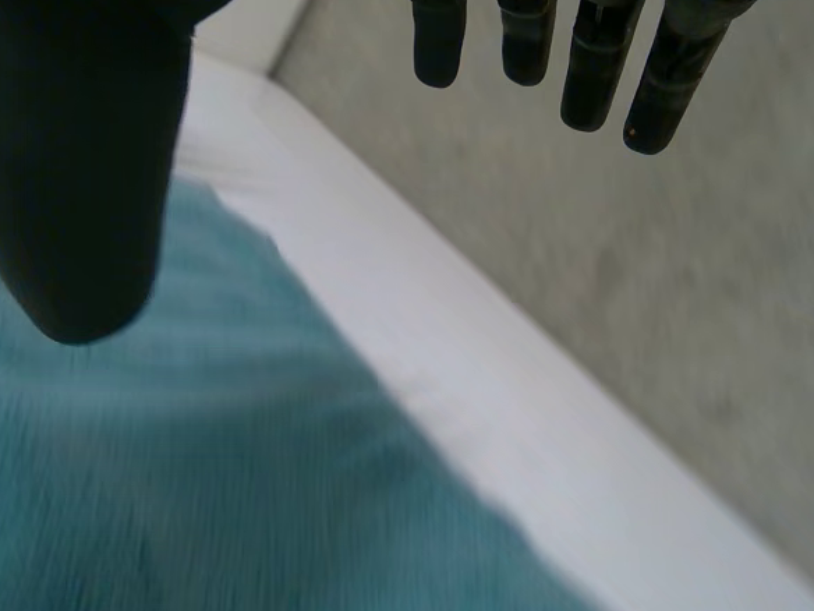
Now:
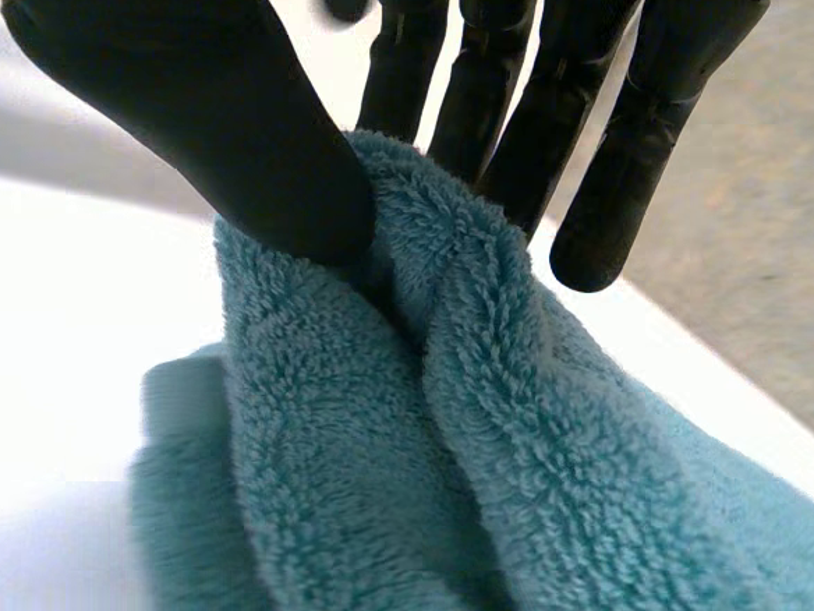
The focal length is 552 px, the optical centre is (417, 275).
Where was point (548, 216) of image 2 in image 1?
[339, 129]
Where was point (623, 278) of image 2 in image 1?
[399, 192]
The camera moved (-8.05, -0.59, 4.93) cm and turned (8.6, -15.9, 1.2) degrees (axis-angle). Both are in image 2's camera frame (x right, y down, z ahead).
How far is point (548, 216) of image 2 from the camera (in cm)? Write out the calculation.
Same point in image 1: (339, 129)
Lens distortion: small
With the camera's turn undone = (339, 129) rotated by (-8.6, 15.9, -1.2) degrees = (491, 215)
Shift in x = 491 - 548 = -57 px
Pixels from centre = 491 - 417 = 74 px
Depth = (focal length * move right - pixels from centre * move ahead) / shift = (552 * (-8.05) - 74 * 4.93) / (-57) = (-4443.6 - 364.82) / (-57) = -4808.42 / (-57) = 84.4 cm
